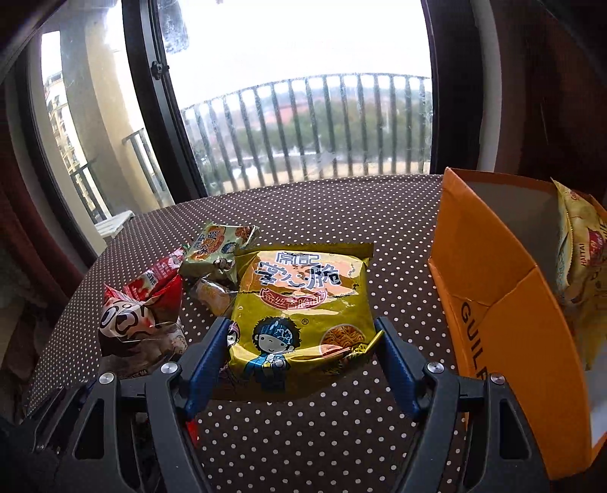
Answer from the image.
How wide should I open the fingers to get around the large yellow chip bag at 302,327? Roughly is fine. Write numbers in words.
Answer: Seven centimetres
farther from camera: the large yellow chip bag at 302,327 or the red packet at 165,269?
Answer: The red packet
